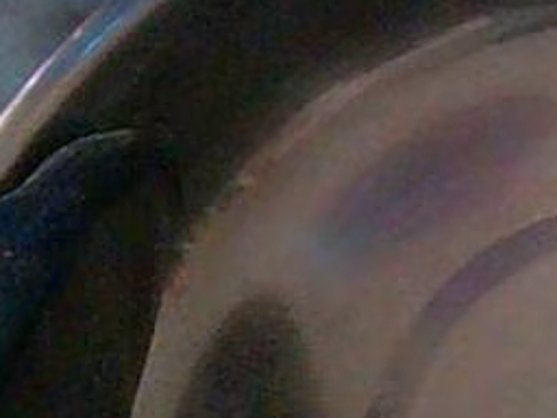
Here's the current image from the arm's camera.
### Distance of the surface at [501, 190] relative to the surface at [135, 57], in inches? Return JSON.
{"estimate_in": 1.9}

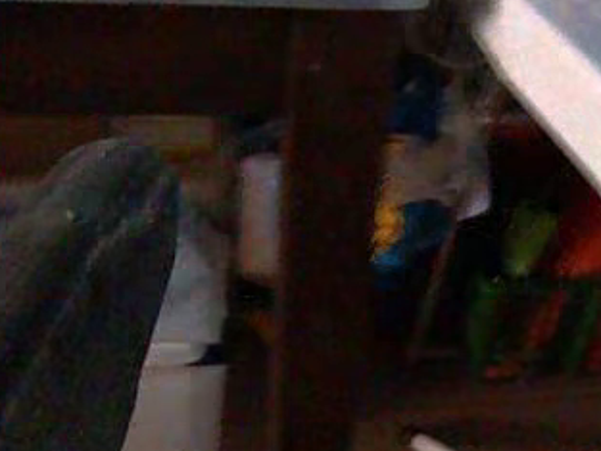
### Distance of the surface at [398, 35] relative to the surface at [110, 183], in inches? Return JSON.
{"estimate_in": 14.0}

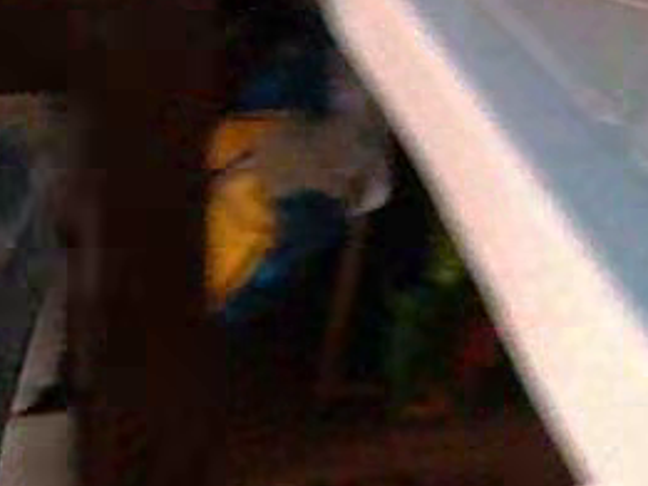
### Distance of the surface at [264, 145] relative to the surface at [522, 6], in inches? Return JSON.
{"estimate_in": 20.1}

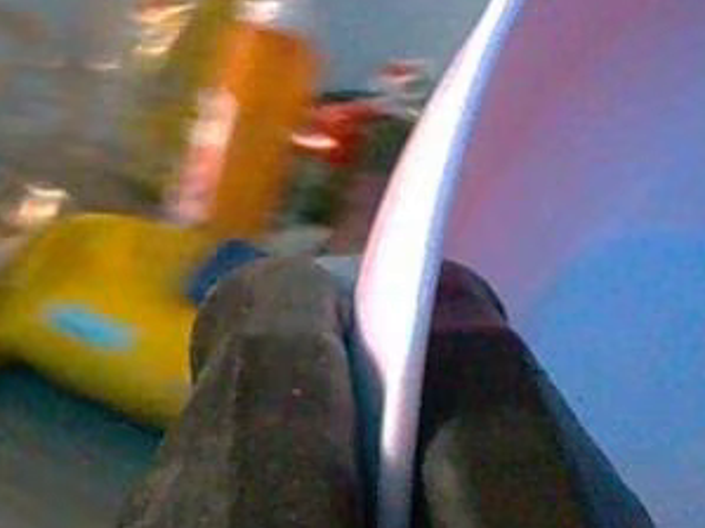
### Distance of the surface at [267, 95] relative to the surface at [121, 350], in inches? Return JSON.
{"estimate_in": 7.6}

